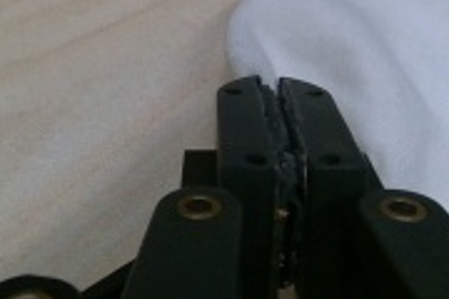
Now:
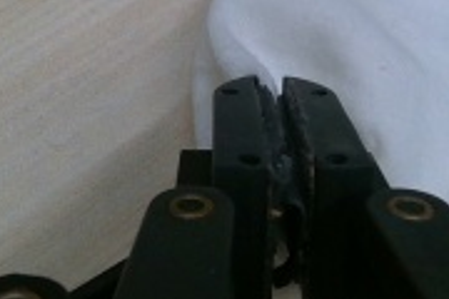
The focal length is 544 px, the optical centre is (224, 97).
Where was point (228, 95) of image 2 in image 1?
on the gripper
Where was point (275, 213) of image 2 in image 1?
on the gripper
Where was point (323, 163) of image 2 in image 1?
on the gripper
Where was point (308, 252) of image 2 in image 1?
on the gripper
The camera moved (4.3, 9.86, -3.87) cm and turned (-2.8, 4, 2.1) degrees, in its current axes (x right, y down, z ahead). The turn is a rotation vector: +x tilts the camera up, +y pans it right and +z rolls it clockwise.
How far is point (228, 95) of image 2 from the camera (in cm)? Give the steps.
In image 1: it moves with the camera, so can't triangulate
Estimated depth ≈ 9.3 cm
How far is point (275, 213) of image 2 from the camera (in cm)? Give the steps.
In image 1: it moves with the camera, so can't triangulate
Estimated depth ≈ 8.1 cm
